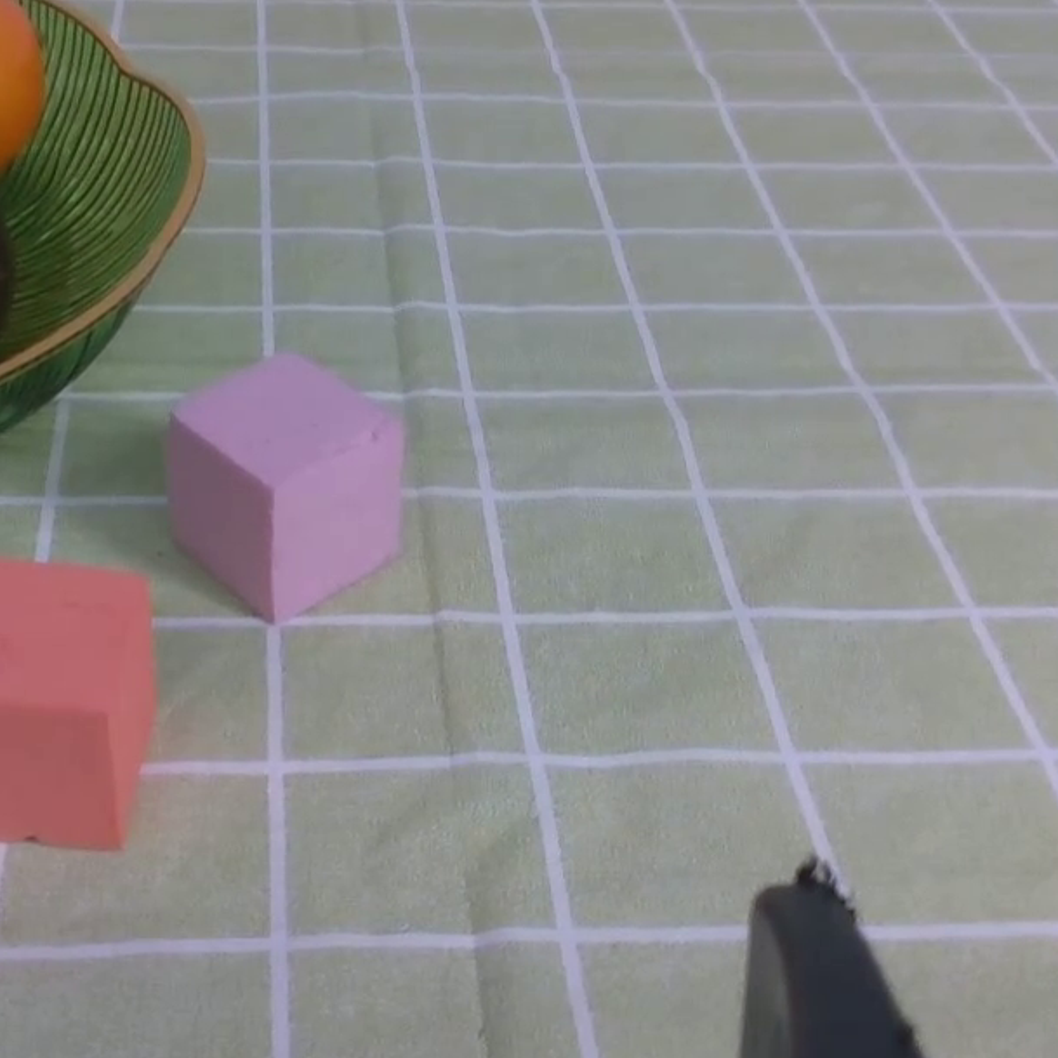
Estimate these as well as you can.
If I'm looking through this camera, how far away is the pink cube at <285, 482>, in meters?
roughly 0.302 m
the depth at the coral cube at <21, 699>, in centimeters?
roughly 25.5 cm
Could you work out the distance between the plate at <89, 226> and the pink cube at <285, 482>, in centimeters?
roughly 15.5 cm
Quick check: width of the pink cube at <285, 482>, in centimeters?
roughly 5.5 cm
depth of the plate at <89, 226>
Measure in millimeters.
roughly 422 mm
